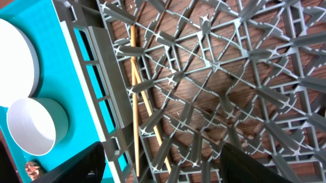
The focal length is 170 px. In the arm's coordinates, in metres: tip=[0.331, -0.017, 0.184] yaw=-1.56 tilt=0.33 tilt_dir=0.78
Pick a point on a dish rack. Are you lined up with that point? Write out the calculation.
Dish rack: at (219, 66)
Going straight down, the gripper lands at: (189, 91)
Gap right in the picture: about 0.045 m
Gap up in the picture: about 0.042 m
Picture right, in the arm's axes = (cos(yaw), sin(yaw)) = (cos(-1.56), sin(-1.56)) = (0.011, -1.000)
Picture up, in the arm's axes = (-sin(yaw), cos(yaw)) = (1.000, 0.011)
Move = gap right * picture right + gap up * picture up = 0.045 * (0.011, -1.000) + 0.042 * (1.000, 0.011) = (0.042, -0.045) m
Target = tip + move = (0.331, -0.017) + (0.042, -0.045) = (0.373, -0.062) m
Length of the move = sqrt(0.042^2 + (-0.045)^2) = 0.062 m
Lined up (within 0.02 m)? 0.062 >= 0.02, so no
